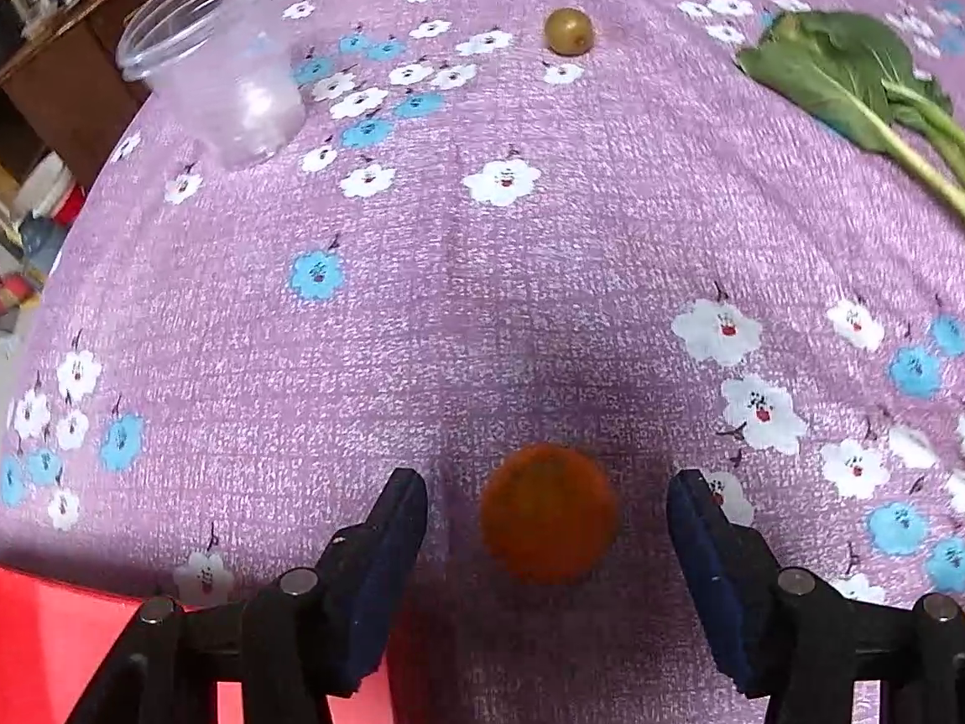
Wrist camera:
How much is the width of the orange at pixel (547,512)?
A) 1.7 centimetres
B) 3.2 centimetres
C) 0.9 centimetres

B)

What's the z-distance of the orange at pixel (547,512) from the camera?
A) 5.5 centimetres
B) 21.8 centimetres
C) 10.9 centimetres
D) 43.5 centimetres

C)

